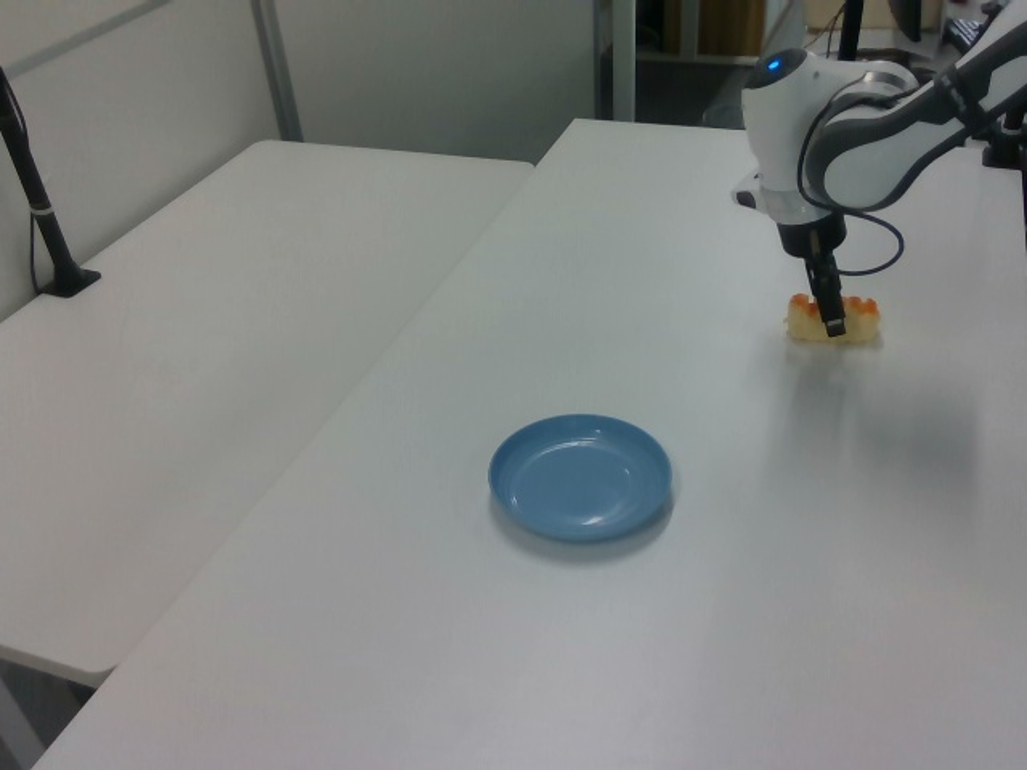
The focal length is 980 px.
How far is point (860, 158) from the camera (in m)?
0.941
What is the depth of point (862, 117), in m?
0.953
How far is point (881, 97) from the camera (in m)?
0.976
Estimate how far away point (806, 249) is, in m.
1.143
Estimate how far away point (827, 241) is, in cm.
113.4
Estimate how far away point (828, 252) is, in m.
1.143
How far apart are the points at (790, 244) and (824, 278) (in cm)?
5.6
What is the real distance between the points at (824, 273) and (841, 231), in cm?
5.1
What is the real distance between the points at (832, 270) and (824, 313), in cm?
5.2
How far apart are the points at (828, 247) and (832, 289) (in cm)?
4.9
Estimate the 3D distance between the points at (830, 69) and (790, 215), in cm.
16.7
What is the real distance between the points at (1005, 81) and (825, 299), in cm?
33.3
